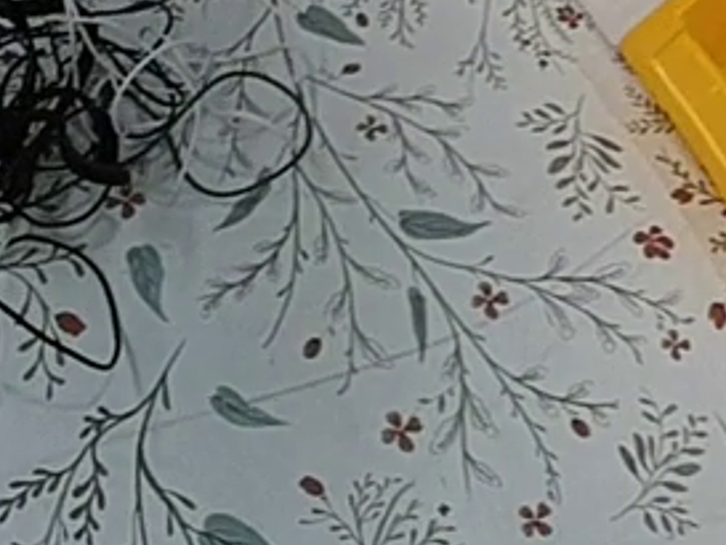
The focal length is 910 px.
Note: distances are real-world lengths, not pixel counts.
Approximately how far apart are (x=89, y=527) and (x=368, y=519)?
8.9 centimetres

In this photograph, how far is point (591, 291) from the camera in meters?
0.34

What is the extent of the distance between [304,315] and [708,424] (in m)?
0.16

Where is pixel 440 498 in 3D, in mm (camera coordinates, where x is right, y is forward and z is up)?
(26, 291, -74)

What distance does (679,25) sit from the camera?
0.35 m

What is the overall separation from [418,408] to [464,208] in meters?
0.09

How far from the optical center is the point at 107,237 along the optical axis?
322mm

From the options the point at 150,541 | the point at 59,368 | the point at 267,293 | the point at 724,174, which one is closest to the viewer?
the point at 150,541

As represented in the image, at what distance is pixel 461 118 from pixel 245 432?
0.534ft

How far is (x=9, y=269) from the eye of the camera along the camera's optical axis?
12.17 inches

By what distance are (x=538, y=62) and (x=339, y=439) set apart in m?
0.20

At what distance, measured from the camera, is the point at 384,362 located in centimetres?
31.3

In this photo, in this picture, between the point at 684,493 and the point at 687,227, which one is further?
the point at 687,227

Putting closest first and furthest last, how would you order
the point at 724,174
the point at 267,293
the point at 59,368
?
the point at 59,368 < the point at 267,293 < the point at 724,174

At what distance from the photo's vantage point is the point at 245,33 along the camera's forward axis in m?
0.38

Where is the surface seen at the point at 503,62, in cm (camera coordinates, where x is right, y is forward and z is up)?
(6.4, 39.6, 9.4)

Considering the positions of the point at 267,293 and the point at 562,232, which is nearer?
the point at 267,293

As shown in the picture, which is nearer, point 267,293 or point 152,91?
point 267,293

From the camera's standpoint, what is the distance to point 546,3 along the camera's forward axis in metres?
0.42

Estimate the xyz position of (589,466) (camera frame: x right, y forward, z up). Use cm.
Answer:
(7.9, 30.5, -6.7)

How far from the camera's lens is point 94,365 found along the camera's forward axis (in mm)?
296

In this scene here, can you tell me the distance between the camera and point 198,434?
0.952 feet

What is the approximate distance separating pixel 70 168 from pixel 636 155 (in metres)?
0.23
